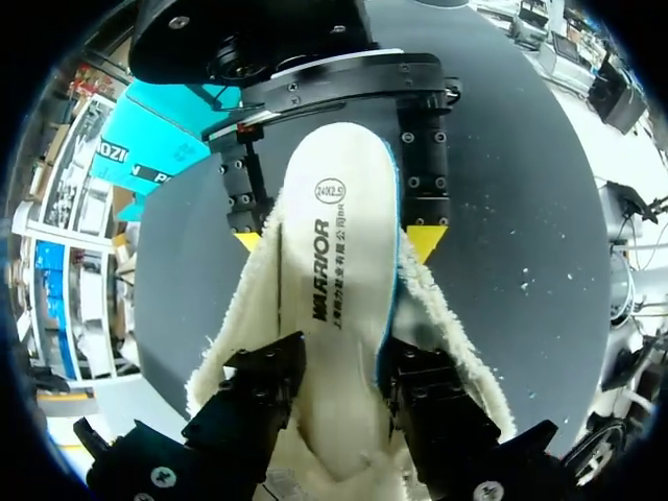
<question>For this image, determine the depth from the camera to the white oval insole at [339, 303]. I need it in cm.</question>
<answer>roughly 10.8 cm</answer>
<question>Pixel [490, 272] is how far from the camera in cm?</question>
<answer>roughly 11.5 cm</answer>
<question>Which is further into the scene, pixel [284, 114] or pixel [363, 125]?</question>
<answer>pixel [363, 125]</answer>
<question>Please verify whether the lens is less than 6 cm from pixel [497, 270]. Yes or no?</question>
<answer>no</answer>
